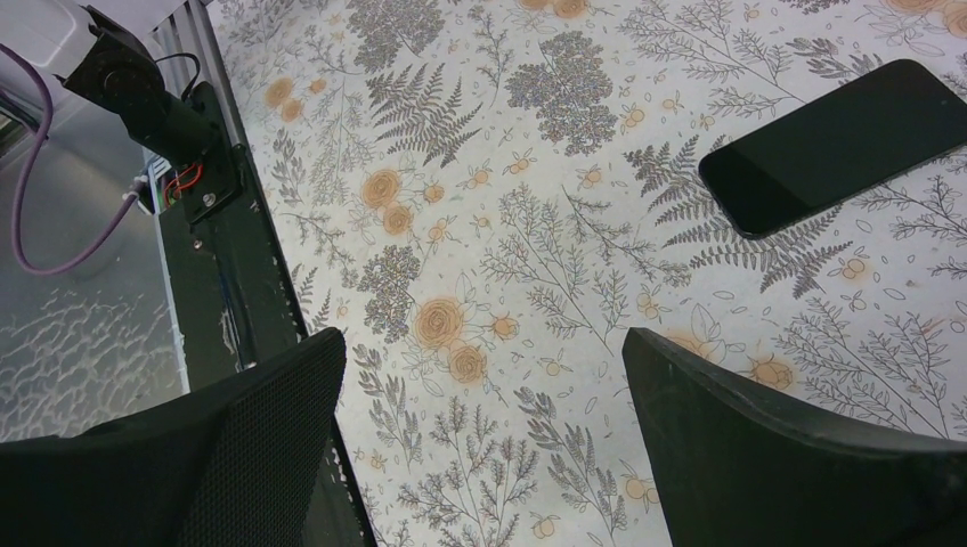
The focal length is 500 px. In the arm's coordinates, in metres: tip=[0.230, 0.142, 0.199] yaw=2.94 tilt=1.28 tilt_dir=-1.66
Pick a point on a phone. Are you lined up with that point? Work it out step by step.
Phone: pixel (887, 122)
Where the gripper would land if it went straight down: (593, 413)
Error right in the picture ≈ 0.201 m
Error up in the picture ≈ 0.170 m
Picture right, in the arm's axes = (cos(yaw), sin(yaw)) = (cos(2.94), sin(2.94)) = (-0.980, 0.200)
Picture up, in the arm's axes = (-sin(yaw), cos(yaw)) = (-0.200, -0.980)
Move = error right · picture right + error up · picture up = 0.201 · (-0.980, 0.200) + 0.170 · (-0.200, -0.980) = (-0.231, -0.126) m
Goal = tip + move = (0.230, 0.142) + (-0.231, -0.126) = (-0.001, 0.016) m
Length of the move = √((-0.231)² + (-0.126)²) = 0.263 m
Lined up (within 0.02 m)? 0.263 ≥ 0.02, so no
